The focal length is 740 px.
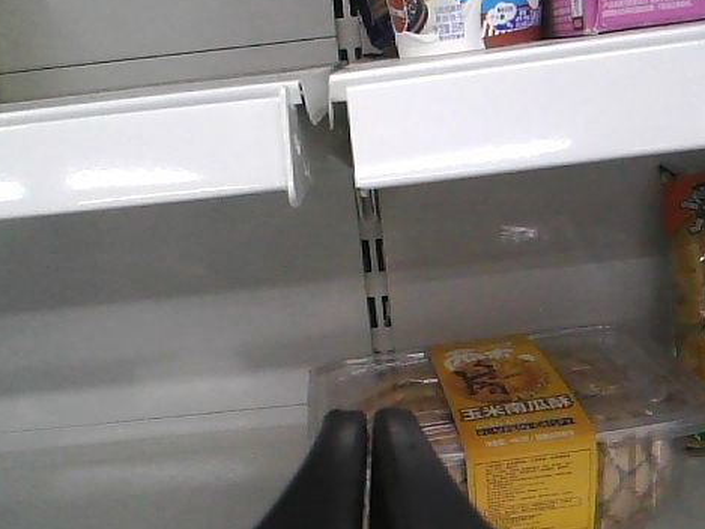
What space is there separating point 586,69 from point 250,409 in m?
0.495

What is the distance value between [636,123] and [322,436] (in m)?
0.136

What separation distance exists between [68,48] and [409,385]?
0.347 meters

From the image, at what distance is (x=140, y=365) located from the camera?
628 millimetres

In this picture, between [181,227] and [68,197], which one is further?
[181,227]

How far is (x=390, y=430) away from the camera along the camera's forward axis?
107mm

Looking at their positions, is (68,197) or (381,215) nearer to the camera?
(68,197)

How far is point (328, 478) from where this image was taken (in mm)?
92

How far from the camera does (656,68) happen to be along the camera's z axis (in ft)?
0.640

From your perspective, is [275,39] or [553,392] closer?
[553,392]

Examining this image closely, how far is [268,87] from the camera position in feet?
0.749

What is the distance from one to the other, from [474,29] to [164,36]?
11.97 inches

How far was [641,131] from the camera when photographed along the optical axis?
19.7 centimetres

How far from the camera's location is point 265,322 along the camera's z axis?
0.611m

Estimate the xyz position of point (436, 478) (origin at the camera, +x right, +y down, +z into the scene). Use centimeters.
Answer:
(1.1, 2.7, 9.3)

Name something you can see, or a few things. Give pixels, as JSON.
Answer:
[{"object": "clear snack box", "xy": [529, 429]}]

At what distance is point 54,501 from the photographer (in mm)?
577

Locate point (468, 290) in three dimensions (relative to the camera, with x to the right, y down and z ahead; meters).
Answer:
(0.093, 0.021, 0.592)
